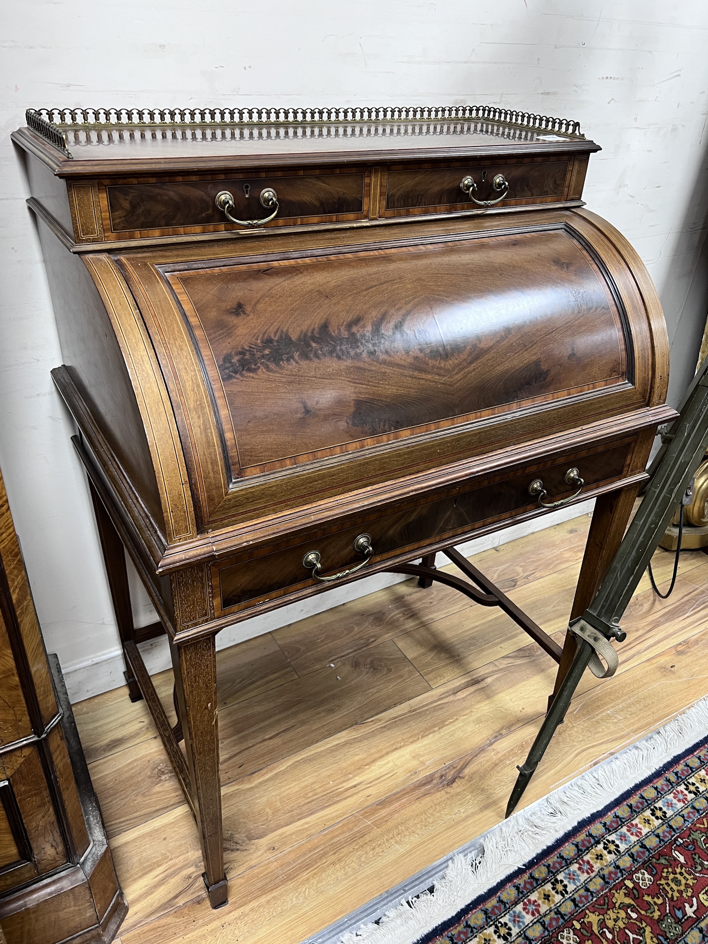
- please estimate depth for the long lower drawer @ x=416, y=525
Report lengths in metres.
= 1.60
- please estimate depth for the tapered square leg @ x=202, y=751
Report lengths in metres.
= 1.56
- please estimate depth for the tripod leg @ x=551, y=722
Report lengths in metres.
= 1.80
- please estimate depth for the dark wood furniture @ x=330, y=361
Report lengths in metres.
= 1.46
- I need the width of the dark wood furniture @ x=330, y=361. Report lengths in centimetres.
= 93
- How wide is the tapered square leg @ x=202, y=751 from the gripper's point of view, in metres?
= 0.05
